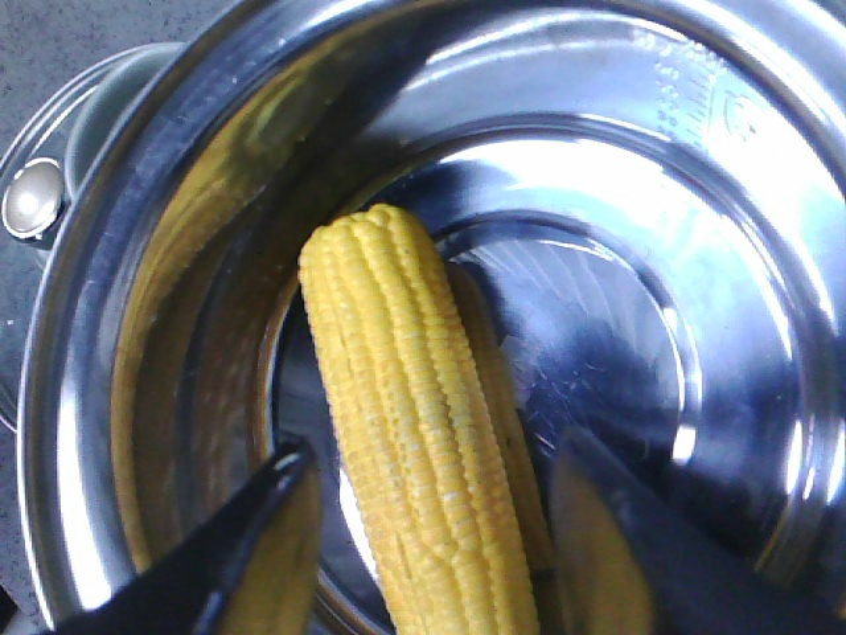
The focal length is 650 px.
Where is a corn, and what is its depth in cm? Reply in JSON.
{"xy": [394, 357], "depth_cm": 18.9}
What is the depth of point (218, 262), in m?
0.22
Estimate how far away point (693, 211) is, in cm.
19.9
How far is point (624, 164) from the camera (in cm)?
21.3
